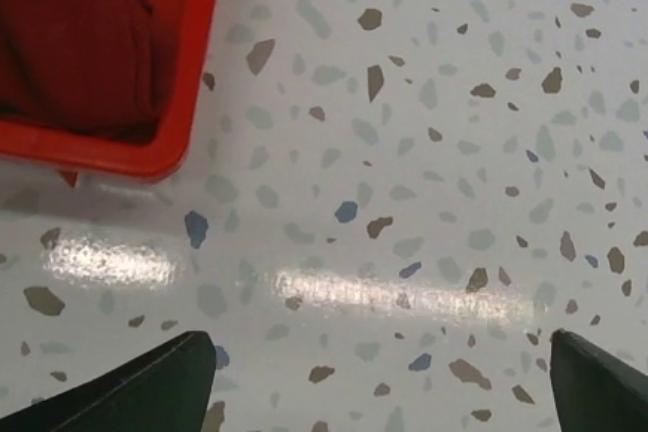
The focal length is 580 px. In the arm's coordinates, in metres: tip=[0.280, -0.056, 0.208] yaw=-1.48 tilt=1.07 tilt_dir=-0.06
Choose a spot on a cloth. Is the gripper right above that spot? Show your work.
Cloth: at (42, 35)
Where the gripper would land: (295, 360)
Gap right in the image ≈ -0.126 m
Gap up in the image ≈ 0.137 m
Image right, in the arm's axes = (cos(yaw), sin(yaw)) = (cos(-1.48), sin(-1.48)) = (0.091, -0.996)
Image up, in the arm's axes = (-sin(yaw), cos(yaw)) = (0.996, 0.091)
Move = gap right · image right + gap up · image up = -0.126 · (0.091, -0.996) + 0.137 · (0.996, 0.091) = (0.125, 0.138) m
Goal = tip + move = (0.280, -0.056) + (0.125, 0.138) = (0.405, 0.082) m
Length of the move = √(0.125² + 0.138²) = 0.186 m
Lined up (within 0.02 m)? 0.186 ≥ 0.02, so no
